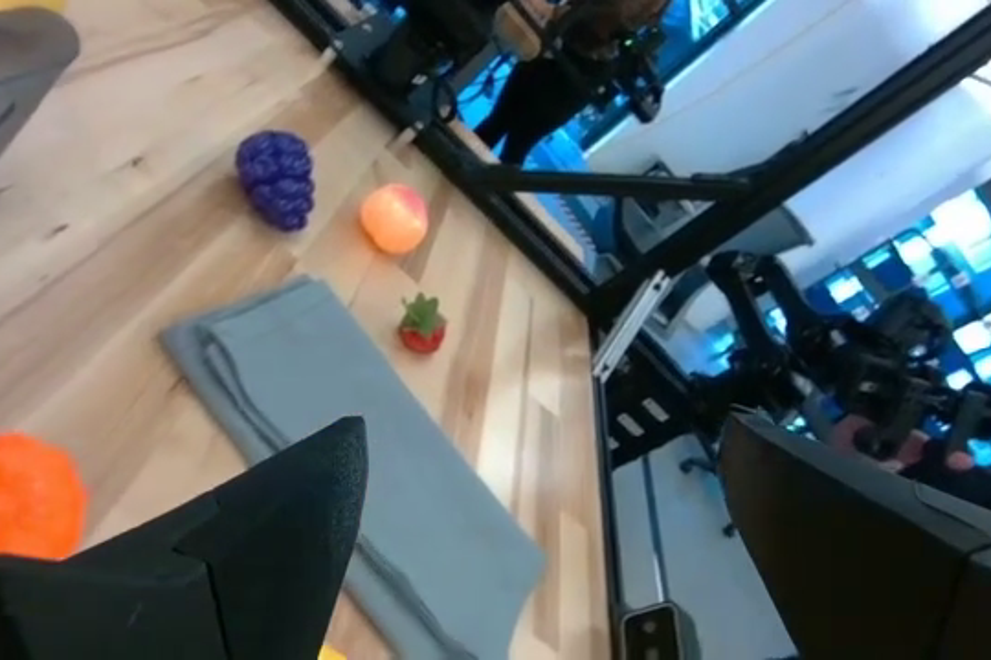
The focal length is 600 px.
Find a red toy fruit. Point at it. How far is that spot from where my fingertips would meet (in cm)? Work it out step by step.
Where the fingertips would meet: pixel (540, 439), depth ≈ 11.0 cm
Red toy fruit: pixel (424, 323), depth ≈ 41.5 cm
Ahead = object depth - fingertip depth = 41.5 - 11.0 = 30.5 cm
Right of the fingertips ≈ -5.2 cm
Down from the fingertips ≈ -2.8 cm
Total distance = √(ahead² + right² + down²) = √(30.5² + (-5.2)² + (-2.8)²) = 31.1 cm
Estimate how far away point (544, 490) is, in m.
0.457
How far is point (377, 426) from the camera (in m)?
0.344
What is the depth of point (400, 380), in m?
0.382
